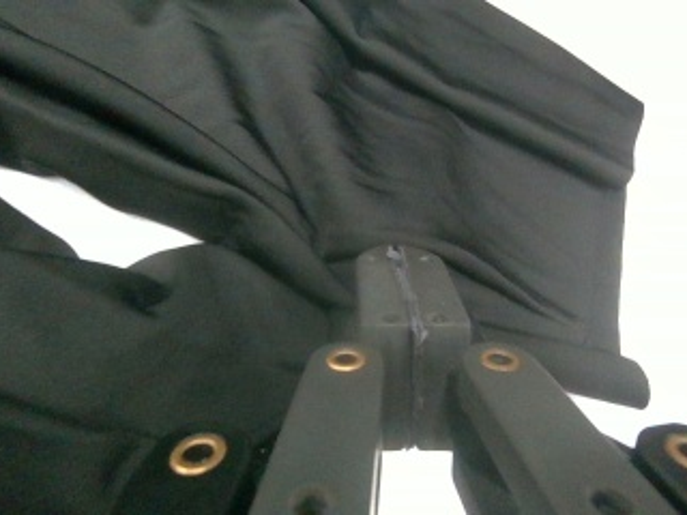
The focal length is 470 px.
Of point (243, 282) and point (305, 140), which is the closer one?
point (243, 282)

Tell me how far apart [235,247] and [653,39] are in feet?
0.767

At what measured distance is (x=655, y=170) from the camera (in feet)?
0.633

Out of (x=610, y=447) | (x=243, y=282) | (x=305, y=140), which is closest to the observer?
(x=610, y=447)

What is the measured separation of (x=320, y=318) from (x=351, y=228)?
0.115ft

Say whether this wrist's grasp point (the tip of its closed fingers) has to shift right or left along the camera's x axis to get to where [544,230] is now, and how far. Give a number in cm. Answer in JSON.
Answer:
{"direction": "right", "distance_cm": 6.9}

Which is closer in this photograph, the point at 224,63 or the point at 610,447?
the point at 610,447

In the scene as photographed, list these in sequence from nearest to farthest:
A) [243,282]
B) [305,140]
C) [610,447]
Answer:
[610,447] < [243,282] < [305,140]

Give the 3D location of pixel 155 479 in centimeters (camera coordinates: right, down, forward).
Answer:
(-2.1, 2.5, 5.3)

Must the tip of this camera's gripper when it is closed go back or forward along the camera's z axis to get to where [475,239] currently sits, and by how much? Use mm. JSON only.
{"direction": "forward", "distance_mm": 69}

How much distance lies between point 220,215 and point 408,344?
105 millimetres

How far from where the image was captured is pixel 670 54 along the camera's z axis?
0.231 meters

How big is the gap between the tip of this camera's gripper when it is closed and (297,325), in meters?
0.046

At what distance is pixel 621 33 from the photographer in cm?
22.7

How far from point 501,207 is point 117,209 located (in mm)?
146

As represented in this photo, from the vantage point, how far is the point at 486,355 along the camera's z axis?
75mm

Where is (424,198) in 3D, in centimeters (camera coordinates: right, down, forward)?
(3.2, -2.3, 18.4)

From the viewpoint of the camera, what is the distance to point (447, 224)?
0.182m

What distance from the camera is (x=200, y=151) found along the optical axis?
0.167 m

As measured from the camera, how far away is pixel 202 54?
0.611ft

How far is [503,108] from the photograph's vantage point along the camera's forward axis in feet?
0.657

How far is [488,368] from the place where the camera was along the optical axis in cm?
7.2

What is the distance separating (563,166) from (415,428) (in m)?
0.155

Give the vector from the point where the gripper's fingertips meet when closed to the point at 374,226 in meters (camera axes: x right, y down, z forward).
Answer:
(0.000, -0.019, 0.056)

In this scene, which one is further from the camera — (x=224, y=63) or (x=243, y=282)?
(x=224, y=63)

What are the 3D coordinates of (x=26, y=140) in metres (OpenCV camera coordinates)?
(-0.110, -0.041, 0.162)

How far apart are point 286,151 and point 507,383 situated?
13.3 centimetres
